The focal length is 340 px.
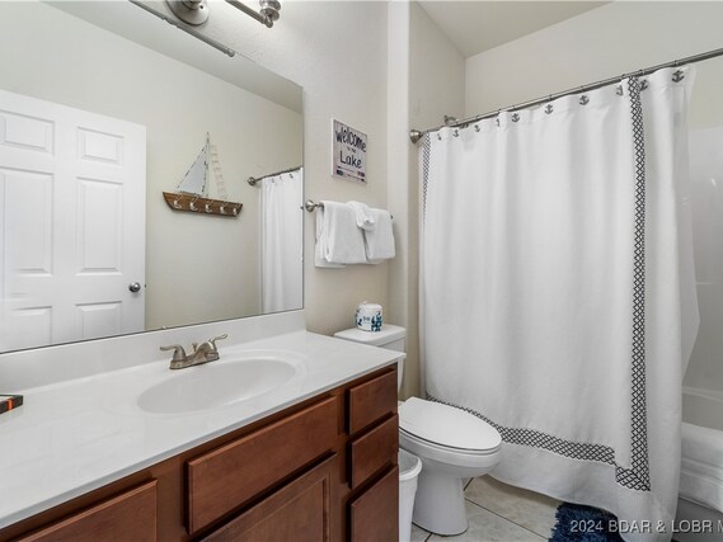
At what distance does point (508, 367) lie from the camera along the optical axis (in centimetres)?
168

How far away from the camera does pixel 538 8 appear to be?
2.06 metres

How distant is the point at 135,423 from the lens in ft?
2.01

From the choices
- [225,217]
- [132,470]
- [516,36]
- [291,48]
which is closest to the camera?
[132,470]

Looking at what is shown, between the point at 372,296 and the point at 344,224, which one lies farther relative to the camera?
the point at 372,296

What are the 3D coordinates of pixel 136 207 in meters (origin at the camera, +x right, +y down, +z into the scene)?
(-0.66, -0.19, 0.96)

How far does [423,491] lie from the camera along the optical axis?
1.44 m

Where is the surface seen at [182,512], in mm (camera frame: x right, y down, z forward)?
(-305, 410, 564)

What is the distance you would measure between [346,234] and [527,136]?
99cm

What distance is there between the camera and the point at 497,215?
67.0 inches

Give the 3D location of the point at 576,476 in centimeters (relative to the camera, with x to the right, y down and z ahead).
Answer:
(94, 91, 155)

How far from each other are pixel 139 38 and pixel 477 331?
1774mm

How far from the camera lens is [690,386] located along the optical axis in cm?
188

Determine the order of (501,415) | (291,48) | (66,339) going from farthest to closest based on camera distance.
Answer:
(501,415) → (291,48) → (66,339)

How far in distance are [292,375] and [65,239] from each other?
691mm

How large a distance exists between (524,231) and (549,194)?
0.19m

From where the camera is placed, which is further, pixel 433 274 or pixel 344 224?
pixel 433 274

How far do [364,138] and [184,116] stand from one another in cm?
93

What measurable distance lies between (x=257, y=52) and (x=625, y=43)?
6.93 feet

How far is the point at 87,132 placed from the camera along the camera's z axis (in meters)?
0.86

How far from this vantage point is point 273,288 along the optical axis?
1346 mm

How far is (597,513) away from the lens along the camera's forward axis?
1517 millimetres

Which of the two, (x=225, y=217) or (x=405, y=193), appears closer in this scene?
(x=225, y=217)
